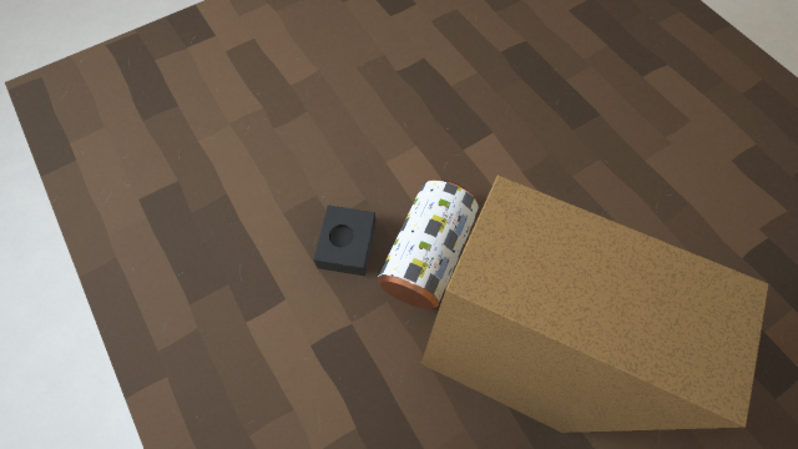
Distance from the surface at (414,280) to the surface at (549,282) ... 21 centimetres
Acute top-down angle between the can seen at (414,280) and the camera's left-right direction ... 66 degrees
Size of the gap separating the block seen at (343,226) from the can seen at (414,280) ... 2 centimetres
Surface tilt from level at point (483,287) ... 0 degrees
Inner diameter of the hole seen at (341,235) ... 3 centimetres
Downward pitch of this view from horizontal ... 66 degrees
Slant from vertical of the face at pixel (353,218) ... 89 degrees
